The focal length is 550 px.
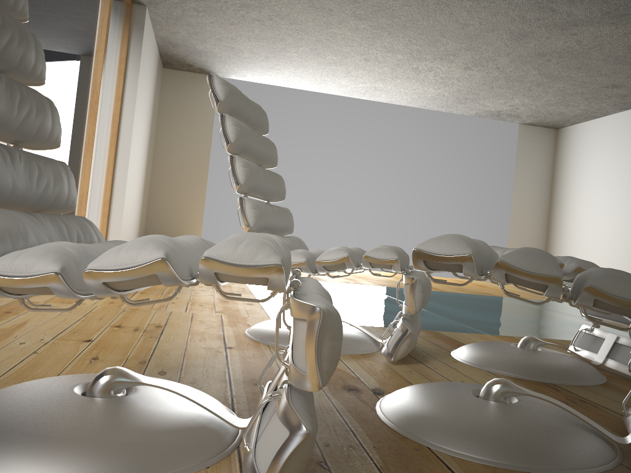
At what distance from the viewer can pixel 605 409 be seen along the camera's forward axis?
5.04 ft

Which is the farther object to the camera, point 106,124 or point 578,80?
point 578,80

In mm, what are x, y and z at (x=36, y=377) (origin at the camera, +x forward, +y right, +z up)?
(1296, -662, -375)

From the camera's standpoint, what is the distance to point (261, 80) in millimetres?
7468

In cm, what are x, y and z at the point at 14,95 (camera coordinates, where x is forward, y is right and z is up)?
(108, -60, 25)

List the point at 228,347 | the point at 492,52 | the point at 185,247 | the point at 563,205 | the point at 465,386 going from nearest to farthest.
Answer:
the point at 185,247 → the point at 465,386 → the point at 228,347 → the point at 492,52 → the point at 563,205

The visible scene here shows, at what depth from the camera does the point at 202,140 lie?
292 inches

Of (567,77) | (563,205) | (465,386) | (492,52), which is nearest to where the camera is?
(465,386)

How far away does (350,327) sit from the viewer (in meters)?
2.17

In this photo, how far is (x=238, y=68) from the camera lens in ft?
23.0

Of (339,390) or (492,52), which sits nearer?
(339,390)

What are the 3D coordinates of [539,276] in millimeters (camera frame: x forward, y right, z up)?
(1021, 419, -106)

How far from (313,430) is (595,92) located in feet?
22.4

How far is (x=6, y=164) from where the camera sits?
3.22ft

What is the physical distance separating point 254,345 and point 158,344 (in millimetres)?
333

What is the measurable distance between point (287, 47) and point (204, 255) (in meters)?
5.60

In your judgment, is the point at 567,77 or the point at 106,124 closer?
the point at 106,124

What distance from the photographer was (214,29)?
5.69 meters

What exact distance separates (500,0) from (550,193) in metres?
4.79

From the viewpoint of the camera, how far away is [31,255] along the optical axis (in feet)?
2.64

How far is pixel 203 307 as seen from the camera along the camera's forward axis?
2.70m

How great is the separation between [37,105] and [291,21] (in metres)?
4.45

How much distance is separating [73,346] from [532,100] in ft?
22.2
